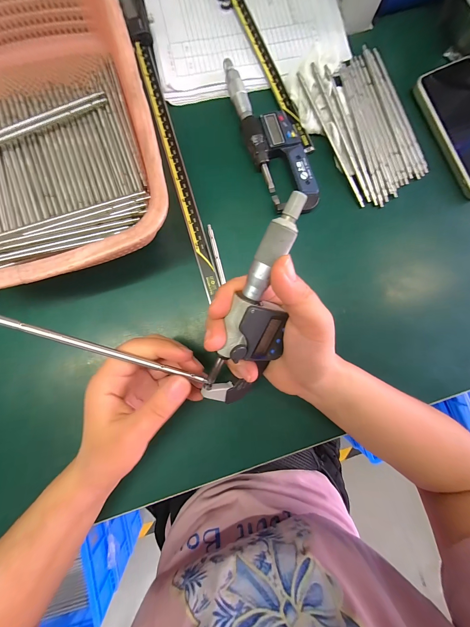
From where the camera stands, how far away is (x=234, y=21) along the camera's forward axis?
0.920ft

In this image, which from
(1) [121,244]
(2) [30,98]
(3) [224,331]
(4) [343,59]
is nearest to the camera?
(3) [224,331]

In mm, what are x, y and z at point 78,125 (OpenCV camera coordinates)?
(-162, -194, 252)

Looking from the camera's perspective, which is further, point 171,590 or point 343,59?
point 343,59

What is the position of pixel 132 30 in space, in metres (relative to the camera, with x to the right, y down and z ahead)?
(-0.114, -0.315, 0.272)

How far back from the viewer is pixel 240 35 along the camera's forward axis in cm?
28.0

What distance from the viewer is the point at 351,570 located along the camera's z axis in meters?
0.19

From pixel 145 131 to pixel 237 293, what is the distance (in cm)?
15.6

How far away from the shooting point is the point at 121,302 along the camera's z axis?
0.869ft

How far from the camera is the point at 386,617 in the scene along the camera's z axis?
162mm

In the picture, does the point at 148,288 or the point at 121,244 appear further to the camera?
the point at 148,288

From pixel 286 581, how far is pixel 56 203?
39.5cm

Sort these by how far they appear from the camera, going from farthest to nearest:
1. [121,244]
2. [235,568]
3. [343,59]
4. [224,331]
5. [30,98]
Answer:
[343,59] > [30,98] > [235,568] > [121,244] > [224,331]

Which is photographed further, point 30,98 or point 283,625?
point 30,98

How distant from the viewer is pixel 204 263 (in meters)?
0.26

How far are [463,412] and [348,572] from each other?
0.83m

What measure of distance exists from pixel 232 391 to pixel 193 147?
26.8 centimetres

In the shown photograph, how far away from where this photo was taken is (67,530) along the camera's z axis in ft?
0.59

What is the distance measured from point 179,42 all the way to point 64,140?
0.17 meters

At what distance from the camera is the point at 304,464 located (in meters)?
0.35

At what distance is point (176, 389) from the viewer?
168 mm

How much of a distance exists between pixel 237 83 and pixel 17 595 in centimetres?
48.8

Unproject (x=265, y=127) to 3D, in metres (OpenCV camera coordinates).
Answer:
(0.032, -0.198, 0.259)
